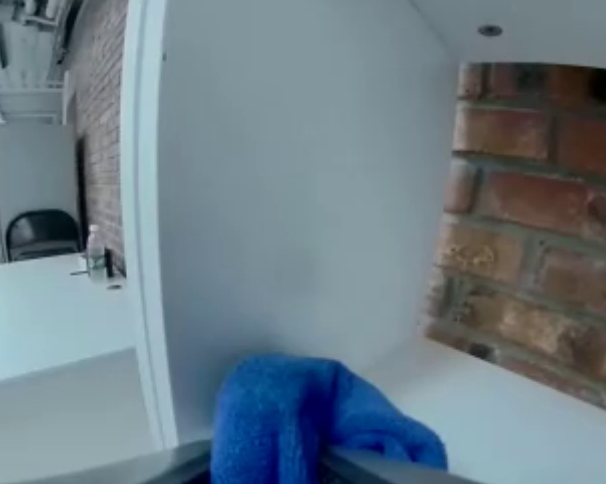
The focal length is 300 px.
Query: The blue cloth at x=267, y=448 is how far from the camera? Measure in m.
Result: 0.082 meters
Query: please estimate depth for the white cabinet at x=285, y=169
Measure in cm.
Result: 10.8 centimeters
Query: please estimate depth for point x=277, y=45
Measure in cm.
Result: 9.5 centimeters
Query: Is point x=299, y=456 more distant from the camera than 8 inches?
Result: No
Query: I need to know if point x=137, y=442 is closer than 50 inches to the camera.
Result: Yes
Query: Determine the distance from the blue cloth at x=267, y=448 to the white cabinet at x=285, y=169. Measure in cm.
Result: 9.5 centimeters
